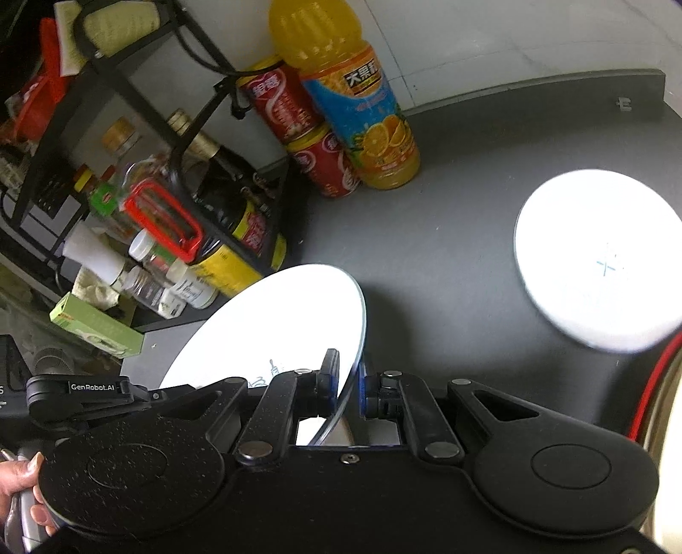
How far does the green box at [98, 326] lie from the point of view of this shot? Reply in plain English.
The green box at [98, 326] sits about 38.2 centimeters away.
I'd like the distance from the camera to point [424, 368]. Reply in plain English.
The depth is 24.6 centimeters.
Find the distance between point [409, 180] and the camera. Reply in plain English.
Point [409, 180] sits about 35.7 centimeters away.
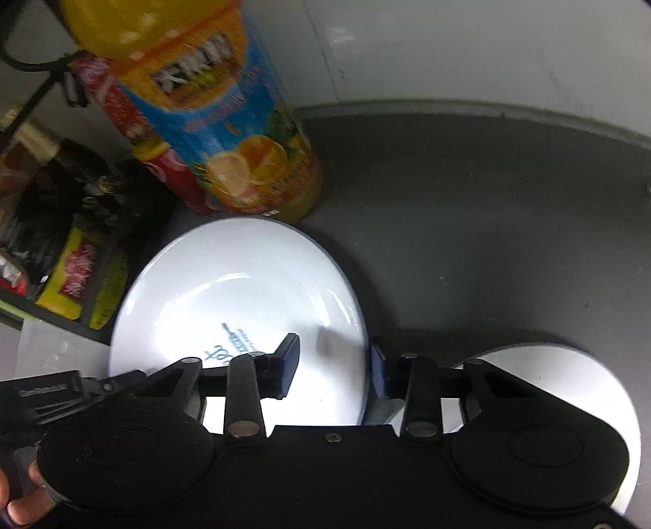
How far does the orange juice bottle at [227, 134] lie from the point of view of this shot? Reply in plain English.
The orange juice bottle at [227, 134] sits about 14.3 centimeters away.
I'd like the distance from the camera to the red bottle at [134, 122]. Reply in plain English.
The depth is 16.3 centimeters.
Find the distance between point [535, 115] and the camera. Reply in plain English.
Point [535, 115] sits about 16.1 centimeters away.
